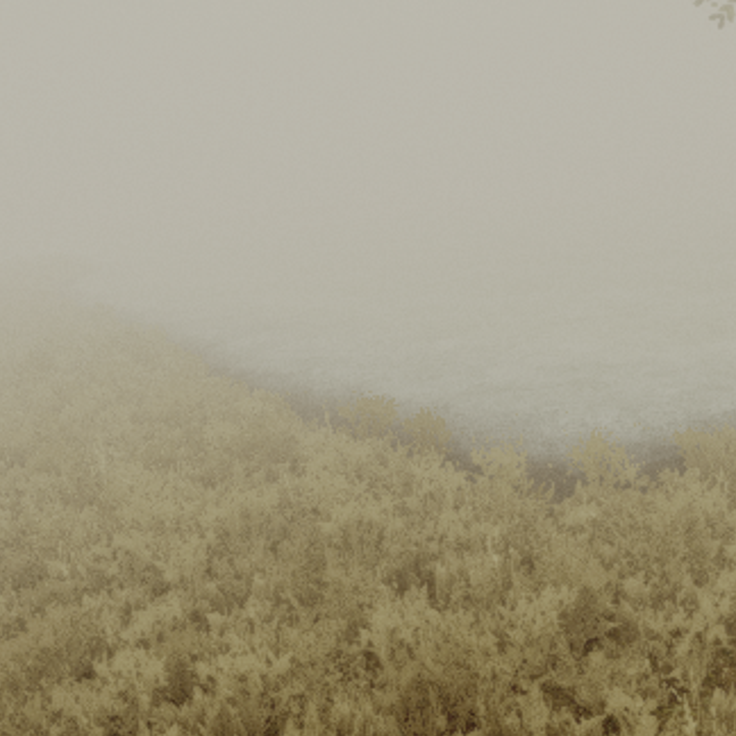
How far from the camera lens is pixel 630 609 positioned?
15.6ft

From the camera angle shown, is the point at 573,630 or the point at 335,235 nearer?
the point at 573,630

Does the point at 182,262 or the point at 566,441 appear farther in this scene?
the point at 182,262

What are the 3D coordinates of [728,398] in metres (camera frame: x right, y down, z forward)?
(4.87, 0.41, 9.42)

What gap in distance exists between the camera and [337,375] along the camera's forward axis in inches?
499

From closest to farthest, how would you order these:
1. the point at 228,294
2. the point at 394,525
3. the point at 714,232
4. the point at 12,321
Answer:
the point at 394,525 < the point at 12,321 < the point at 228,294 < the point at 714,232

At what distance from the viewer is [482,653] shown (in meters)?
4.07

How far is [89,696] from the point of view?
4.25 metres

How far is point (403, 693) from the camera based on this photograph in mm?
4007

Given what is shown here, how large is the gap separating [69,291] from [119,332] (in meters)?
14.7

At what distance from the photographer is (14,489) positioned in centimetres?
814

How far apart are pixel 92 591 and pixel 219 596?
3.95 ft

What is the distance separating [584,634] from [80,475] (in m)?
5.48

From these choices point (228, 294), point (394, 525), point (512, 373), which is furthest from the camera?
point (228, 294)

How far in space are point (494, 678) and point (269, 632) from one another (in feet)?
5.07

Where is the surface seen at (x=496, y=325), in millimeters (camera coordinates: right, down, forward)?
(2931, -951, 16111)

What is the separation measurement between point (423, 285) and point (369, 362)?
10.9 m

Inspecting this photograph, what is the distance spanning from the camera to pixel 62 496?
7.71 meters

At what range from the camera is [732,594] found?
14.1 ft

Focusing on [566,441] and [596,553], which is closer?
[596,553]

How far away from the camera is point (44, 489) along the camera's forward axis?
7.81 meters
